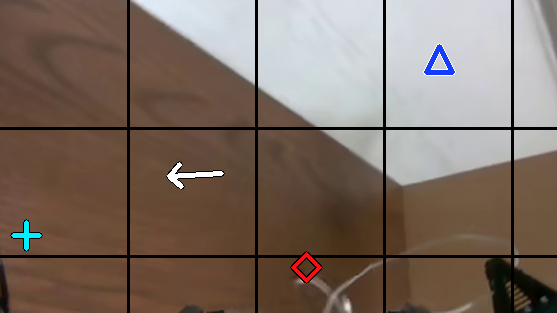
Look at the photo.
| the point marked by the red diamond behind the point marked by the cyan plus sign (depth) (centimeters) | 29.6 |
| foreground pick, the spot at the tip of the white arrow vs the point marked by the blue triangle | spot at the tip of the white arrow |
